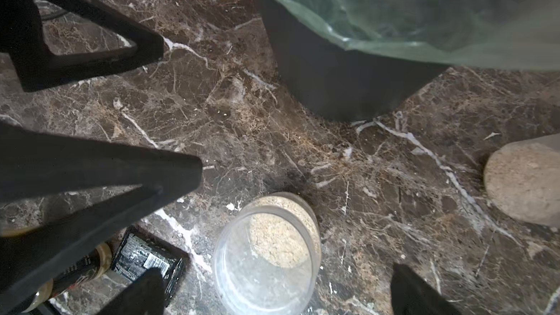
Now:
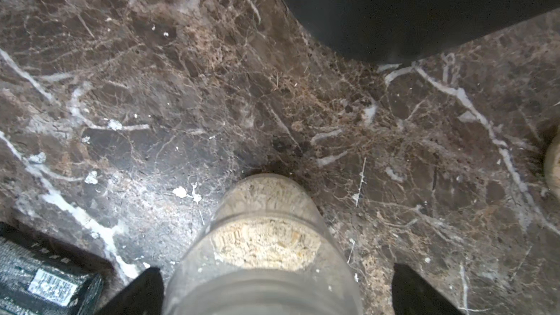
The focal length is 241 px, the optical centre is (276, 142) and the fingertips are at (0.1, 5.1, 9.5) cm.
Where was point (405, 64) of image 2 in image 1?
[368, 120]
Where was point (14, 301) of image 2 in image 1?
[135, 273]
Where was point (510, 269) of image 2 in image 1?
[474, 266]
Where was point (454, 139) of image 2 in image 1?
[410, 167]
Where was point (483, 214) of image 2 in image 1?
[442, 221]
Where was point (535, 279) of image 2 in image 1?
[498, 275]
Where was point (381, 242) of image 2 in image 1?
[365, 242]
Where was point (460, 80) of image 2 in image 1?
[408, 127]
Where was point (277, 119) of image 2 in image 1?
[289, 159]
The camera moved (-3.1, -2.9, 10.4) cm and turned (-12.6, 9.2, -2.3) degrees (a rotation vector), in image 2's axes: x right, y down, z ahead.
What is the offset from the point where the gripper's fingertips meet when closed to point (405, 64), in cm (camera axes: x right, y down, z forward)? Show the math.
Match in image 1: (368, 120)
Lens distortion: small
With the camera's turn undone = (368, 120) rotated by (12.6, -9.2, 2.3) degrees = (331, 70)
Shift in x = 331 - 405 = -74 px
Pixels from centre = 331 - 276 = 55 px
Depth = (focal length · move right - pixels from centre · move ahead) / shift = (241 · (-3.1) - 55 · 10.4) / (-74) = (-747.1 - 572) / (-74) = -1319.1 / (-74) = 17.8 cm
Right of the camera ≈ 9.5 cm
Down from the camera ≈ -5.3 cm
From the fingertips = (right, down, depth) - fingertips = (9.5, -5.3, 17.8) - (0.1, 5.1, 9.5) = (9.4, -10.4, 8.3) cm
Between the fingers? no
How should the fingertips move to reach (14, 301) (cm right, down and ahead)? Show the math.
Match in image 1: (135, 273)
Lens distortion: small
With the camera's turn undone = (135, 273) rotated by (12.6, -9.2, 2.3) degrees = (89, 215)
Shift in y = 215 - 301 = -86 px
Pixels from centre = 215 - 142 = 73 px
Depth = (focal length · move down - pixels from centre · move ahead) / shift = (241 · (-2.9) - 73 · 10.4) / (-86) = (-698.9 - 759.2) / (-86) = -1458.1 / (-86) = 17.0 cm
Right of the camera ≈ -18.6 cm
Down from the camera ≈ 10.6 cm
From the fingertips = (right, down, depth) - fingertips = (-18.6, 10.6, 17.0) - (0.1, 5.1, 9.5) = (-18.7, 5.5, 7.5) cm
Between the fingers? no
